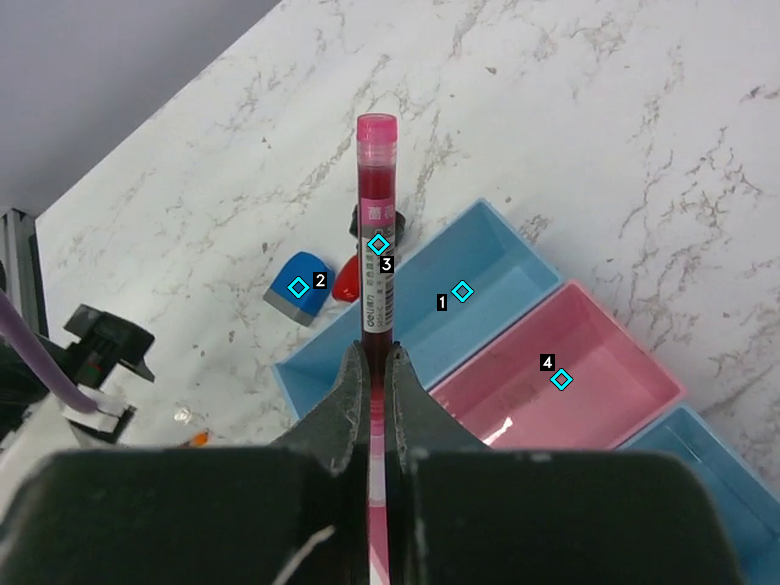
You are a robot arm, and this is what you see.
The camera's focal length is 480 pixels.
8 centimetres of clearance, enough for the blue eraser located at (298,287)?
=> Yes
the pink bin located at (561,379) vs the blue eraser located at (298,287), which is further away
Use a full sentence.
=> Comparing how far the pink bin located at (561,379) and the blue eraser located at (298,287) are from the camera, the farther is the blue eraser.
